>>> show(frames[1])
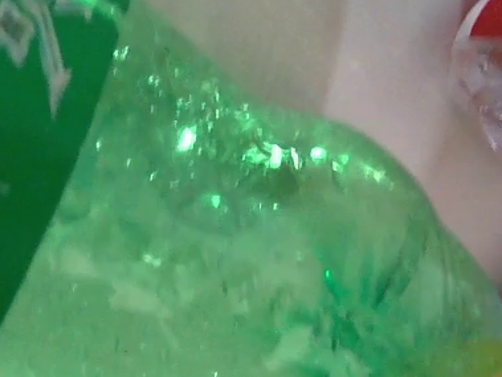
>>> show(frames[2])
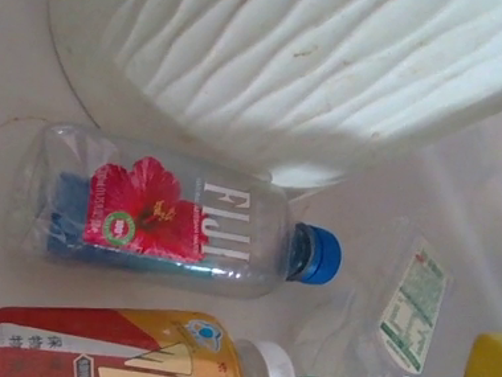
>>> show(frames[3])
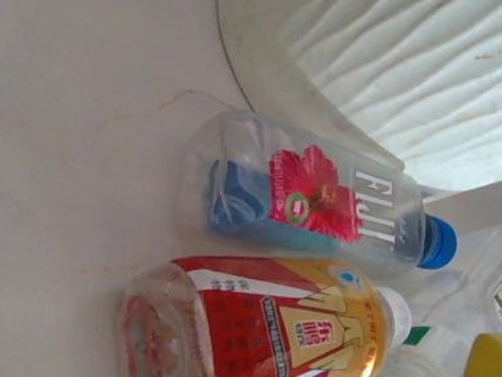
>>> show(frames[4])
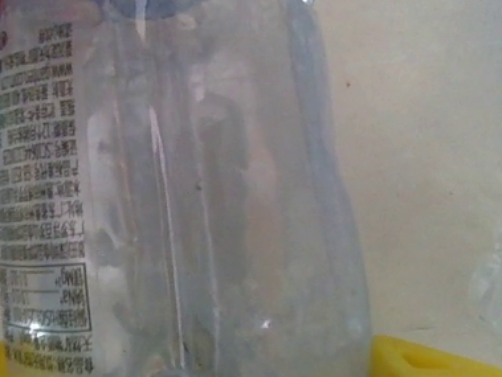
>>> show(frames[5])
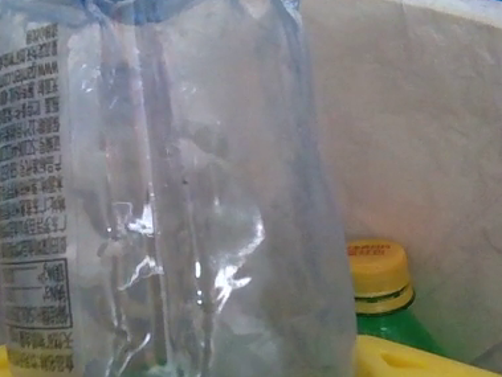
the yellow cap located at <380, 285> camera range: 8.3 in
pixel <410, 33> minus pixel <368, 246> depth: -2.3 in
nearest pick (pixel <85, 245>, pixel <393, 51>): pixel <85, 245>
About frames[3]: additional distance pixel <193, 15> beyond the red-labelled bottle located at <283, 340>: 4.8 in
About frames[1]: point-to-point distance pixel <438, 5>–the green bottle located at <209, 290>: 2.9 in
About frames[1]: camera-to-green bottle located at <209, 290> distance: 3.0 in
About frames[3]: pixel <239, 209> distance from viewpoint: 8.3 in
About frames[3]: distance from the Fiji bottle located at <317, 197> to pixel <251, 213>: 1.3 in
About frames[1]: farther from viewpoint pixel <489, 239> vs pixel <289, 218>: pixel <489, 239>
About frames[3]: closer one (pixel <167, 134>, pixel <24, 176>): pixel <24, 176>
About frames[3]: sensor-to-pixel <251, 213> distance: 8.3 in
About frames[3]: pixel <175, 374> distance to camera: 6.6 in
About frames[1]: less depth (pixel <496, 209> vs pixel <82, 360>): pixel <82, 360>
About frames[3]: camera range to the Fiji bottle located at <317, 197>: 9.0 in
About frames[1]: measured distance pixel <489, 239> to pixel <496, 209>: 0.3 in
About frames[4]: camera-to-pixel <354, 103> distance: 4.4 in
